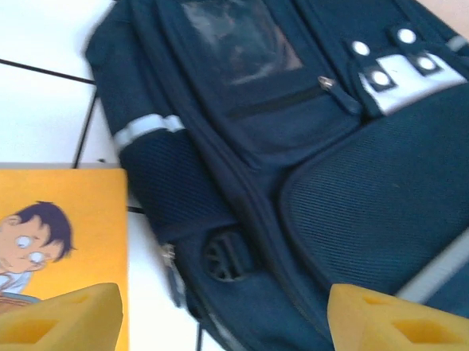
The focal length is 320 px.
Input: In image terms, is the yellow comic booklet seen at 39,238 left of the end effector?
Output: Yes
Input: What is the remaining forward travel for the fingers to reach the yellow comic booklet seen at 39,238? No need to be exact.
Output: Approximately 8 centimeters
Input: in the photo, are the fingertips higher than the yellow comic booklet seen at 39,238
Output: No
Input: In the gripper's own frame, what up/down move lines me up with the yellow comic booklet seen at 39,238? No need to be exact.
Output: Down 4 centimeters
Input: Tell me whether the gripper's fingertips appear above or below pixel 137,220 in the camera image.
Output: Below
